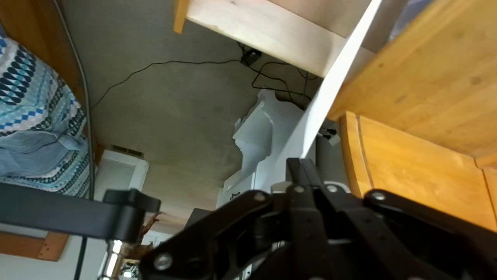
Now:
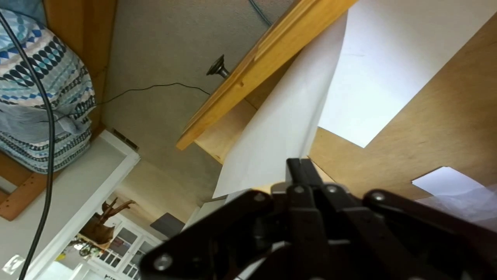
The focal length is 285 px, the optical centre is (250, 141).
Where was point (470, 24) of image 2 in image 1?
out of view
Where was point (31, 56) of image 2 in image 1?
[6, 71]
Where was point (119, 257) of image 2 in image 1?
hidden
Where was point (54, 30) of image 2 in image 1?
[16, 38]
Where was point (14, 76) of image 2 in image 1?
[0, 94]
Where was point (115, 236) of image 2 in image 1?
hidden
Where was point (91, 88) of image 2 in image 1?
[75, 100]
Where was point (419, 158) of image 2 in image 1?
out of view
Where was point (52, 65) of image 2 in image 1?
[29, 76]
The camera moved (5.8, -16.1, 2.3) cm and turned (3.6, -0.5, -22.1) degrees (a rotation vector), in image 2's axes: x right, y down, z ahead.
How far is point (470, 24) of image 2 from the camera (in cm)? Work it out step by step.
Same point in image 1: out of view, so can't triangulate
Depth by eye ≈ 22.7 cm
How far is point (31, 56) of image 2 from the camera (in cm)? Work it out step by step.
Same point in image 1: (6, 71)
Lens distortion: small
Corrected for the turn = (6, 71) rotated by (-3.6, 0.5, 22.1) degrees = (55, 7)
Parallax in y = 7 - 56 = -49 px
Pixels from centre = 7 - 141 = -134 px
Depth = (focal length · move down - pixels from centre · move ahead) / parallax = (285 · (-16.1) - (-134) · 2.3) / (-49) = (-4588.5 - (-308.2)) / (-49) = -4280.3 / (-49) = 87.4 cm
